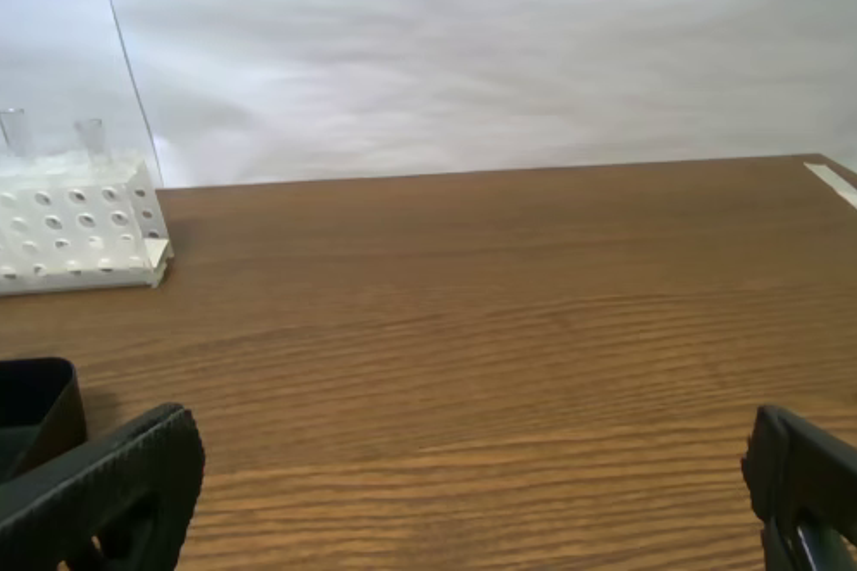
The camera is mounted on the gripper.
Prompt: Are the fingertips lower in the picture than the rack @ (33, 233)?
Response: Yes.

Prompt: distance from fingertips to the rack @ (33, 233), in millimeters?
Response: Close to 442 millimeters.

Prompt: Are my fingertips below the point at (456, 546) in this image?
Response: No.

